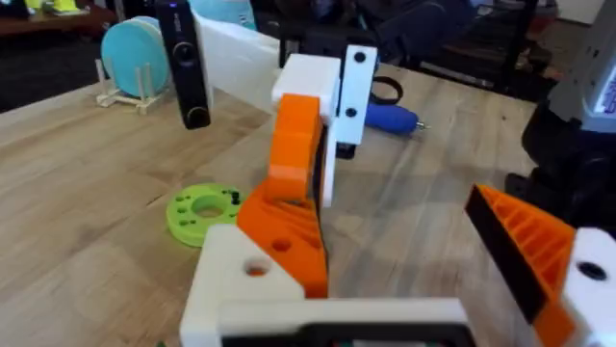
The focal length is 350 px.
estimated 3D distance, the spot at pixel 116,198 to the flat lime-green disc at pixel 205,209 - 10.5 cm.
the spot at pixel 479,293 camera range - 36.1 cm.
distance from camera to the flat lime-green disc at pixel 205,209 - 40.5 cm.
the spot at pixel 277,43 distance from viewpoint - 26.7 cm.
